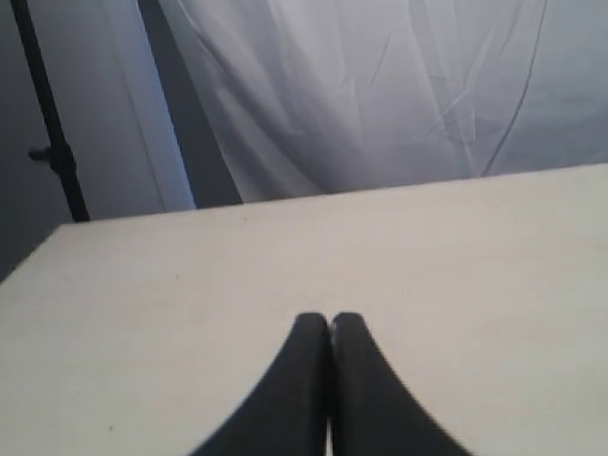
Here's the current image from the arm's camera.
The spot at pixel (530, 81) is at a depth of 70.9 centimeters.
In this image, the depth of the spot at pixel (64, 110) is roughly 84.3 centimeters.
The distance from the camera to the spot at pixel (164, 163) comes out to 86.7 centimeters.
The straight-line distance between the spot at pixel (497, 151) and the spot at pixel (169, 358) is 49.5 centimeters.
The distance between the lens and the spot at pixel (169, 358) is 48.7 centimeters.
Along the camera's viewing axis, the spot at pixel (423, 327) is 46.1 centimeters out.
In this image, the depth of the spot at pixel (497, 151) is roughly 75.7 centimeters.
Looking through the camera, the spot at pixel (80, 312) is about 57.6 centimeters away.
